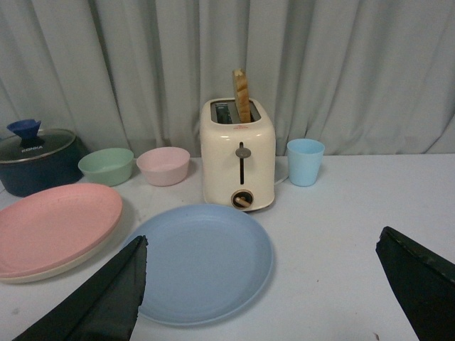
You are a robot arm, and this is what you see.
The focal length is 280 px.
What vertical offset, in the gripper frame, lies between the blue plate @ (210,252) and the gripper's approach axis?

10.1 inches down

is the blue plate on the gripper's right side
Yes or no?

no

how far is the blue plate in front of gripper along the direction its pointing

about 9.6 inches

